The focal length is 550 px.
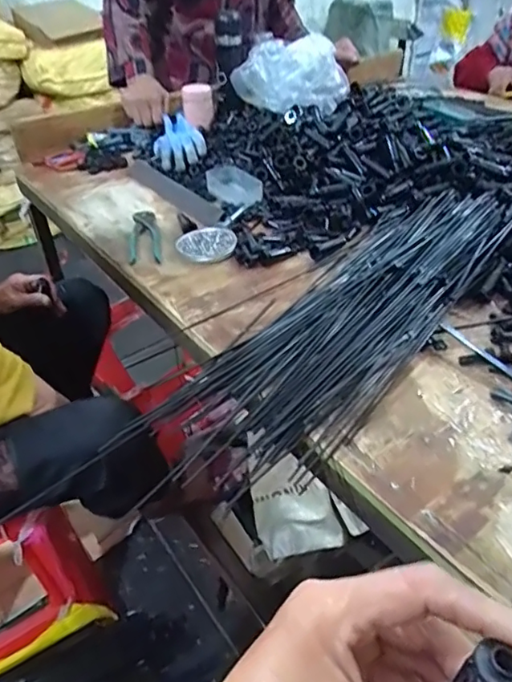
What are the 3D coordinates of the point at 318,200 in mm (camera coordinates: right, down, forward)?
(101, -225, 875)

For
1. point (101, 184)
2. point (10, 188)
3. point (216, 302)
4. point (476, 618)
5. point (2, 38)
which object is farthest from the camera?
point (10, 188)

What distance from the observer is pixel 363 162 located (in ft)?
3.079

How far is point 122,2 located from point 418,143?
0.699 meters

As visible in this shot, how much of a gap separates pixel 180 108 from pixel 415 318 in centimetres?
81.9

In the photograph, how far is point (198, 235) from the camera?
32.81 inches

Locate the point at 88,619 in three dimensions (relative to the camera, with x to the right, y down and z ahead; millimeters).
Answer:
(-314, 521, 1026)

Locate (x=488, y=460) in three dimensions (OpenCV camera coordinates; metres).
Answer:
(0.209, 0.107, 0.492)

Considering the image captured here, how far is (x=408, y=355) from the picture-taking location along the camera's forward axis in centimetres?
58.7

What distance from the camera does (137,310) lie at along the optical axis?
52.57 inches

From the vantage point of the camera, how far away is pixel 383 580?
0.210 metres

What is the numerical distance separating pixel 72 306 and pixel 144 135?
0.414 m

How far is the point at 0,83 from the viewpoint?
1.973 metres

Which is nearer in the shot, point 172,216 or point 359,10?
point 172,216

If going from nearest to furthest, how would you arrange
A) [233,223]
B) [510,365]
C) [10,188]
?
[510,365]
[233,223]
[10,188]

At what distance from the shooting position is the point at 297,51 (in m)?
1.076

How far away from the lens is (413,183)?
2.914 ft

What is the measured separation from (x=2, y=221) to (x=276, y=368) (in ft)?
6.500

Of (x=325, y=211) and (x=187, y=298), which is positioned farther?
(x=325, y=211)

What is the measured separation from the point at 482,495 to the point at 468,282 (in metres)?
0.301

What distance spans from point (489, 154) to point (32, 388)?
0.779 metres

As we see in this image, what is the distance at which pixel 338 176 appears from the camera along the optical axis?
0.908 meters

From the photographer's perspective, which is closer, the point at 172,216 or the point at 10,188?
the point at 172,216
